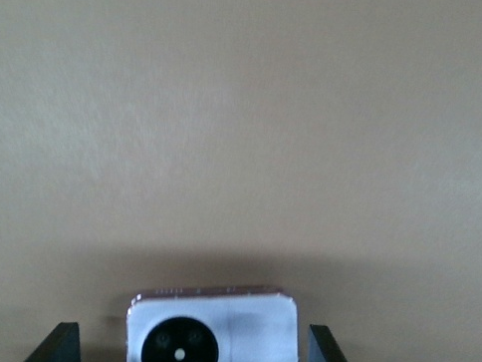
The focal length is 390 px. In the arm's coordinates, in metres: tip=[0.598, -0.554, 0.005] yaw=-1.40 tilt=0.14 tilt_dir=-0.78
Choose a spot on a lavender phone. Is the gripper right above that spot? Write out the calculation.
Lavender phone: pixel (214, 356)
Where the gripper would land: (195, 332)
Offset right in the picture ≈ 0.006 m
Offset up in the picture ≈ 0.000 m
Picture right, in the arm's axes = (cos(yaw), sin(yaw)) = (cos(-1.40), sin(-1.40)) = (0.170, -0.985)
Picture up, in the arm's axes = (-sin(yaw), cos(yaw)) = (0.985, 0.170)
Move = offset right · picture right + offset up · picture up = 0.006 · (0.170, -0.985) + 0.000 · (0.985, 0.170) = (0.001, -0.006) m
Target = tip + move = (0.598, -0.554) + (0.001, -0.006) = (0.599, -0.560) m
Distance to move = √(0.001² + (-0.006)²) = 0.006 m
Lined up (within 0.02 m)? 0.006 < 0.02, so yes
